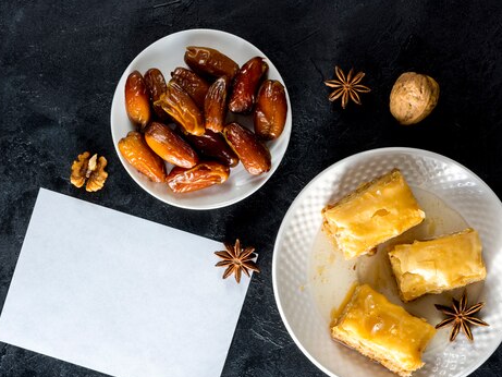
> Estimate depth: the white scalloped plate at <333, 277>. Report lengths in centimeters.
roughly 70.3 centimeters
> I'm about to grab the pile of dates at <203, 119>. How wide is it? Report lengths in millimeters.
roughly 119 millimeters
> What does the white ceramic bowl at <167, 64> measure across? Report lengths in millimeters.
roughly 123 millimeters
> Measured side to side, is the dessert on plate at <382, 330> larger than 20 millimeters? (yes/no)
yes
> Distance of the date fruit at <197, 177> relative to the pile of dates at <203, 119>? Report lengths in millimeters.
roughly 40 millimeters
